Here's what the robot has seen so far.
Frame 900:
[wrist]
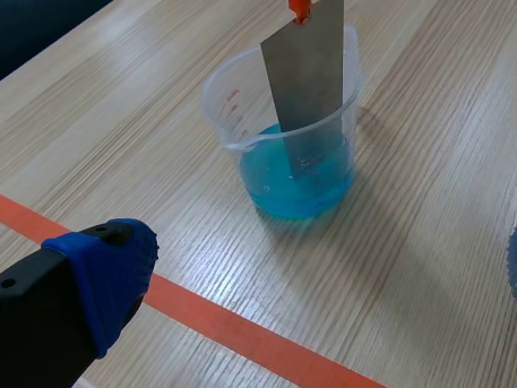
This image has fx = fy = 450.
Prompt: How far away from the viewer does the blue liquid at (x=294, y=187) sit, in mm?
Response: Maybe 268mm.

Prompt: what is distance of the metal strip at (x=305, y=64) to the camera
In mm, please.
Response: It's roughly 228mm from the lens.

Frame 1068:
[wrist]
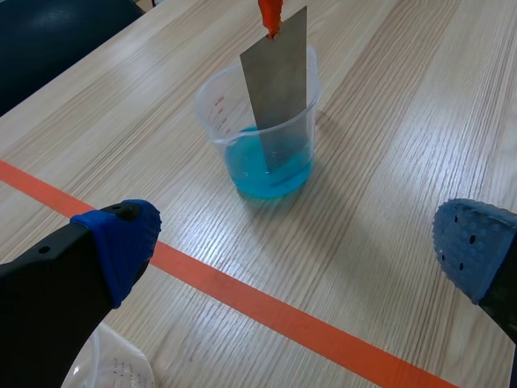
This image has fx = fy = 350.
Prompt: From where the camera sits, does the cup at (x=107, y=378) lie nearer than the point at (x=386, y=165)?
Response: yes

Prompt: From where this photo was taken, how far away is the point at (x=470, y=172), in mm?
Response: Approximately 279mm.

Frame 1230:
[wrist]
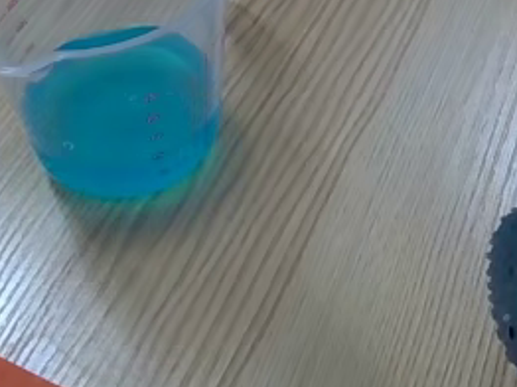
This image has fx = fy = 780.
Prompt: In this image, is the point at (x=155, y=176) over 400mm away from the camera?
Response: no

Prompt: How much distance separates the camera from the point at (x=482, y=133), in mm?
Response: Estimated at 312mm.

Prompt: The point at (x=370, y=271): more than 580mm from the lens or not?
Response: no

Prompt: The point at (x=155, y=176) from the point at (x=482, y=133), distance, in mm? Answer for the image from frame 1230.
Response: Close to 126mm.

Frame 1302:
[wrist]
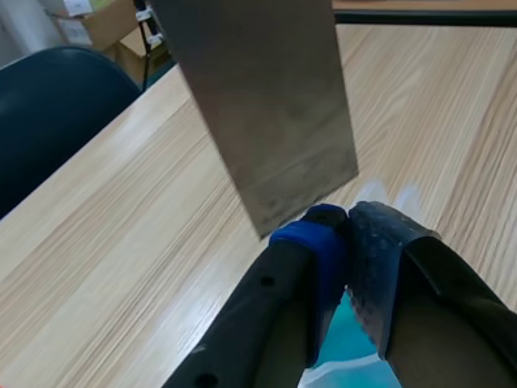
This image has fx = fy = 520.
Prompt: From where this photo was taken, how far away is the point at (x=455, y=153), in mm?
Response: 408mm.

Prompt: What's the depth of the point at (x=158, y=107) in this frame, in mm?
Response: It's 605mm away.

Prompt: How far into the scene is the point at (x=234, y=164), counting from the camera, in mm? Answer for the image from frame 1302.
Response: The camera is 155mm from the point at (x=234, y=164).

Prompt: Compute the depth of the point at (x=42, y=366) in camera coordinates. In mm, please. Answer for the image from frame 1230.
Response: That's 253mm.

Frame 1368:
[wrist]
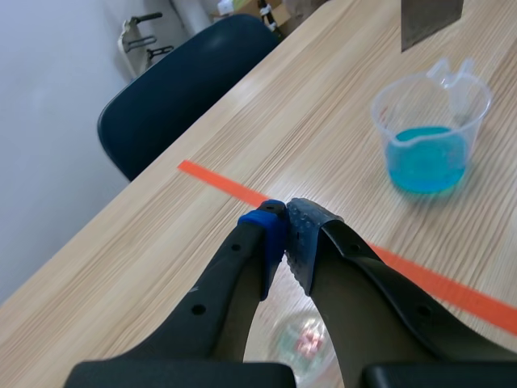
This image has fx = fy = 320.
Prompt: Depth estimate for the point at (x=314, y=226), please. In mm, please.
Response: 101mm from the camera.

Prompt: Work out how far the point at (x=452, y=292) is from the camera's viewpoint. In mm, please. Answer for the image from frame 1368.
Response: Maybe 252mm.

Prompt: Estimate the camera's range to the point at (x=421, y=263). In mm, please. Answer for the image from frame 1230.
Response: Depth: 276mm.

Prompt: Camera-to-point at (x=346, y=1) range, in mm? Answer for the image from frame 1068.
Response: Depth: 503mm.

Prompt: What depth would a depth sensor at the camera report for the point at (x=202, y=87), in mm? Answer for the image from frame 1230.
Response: Maybe 264mm.

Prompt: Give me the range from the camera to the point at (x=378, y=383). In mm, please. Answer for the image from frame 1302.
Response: Close to 236mm.

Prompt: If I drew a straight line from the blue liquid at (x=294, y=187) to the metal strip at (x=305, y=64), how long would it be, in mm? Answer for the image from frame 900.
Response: Close to 73mm.

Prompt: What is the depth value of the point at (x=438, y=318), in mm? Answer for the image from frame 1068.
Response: The point at (x=438, y=318) sits about 214mm away.

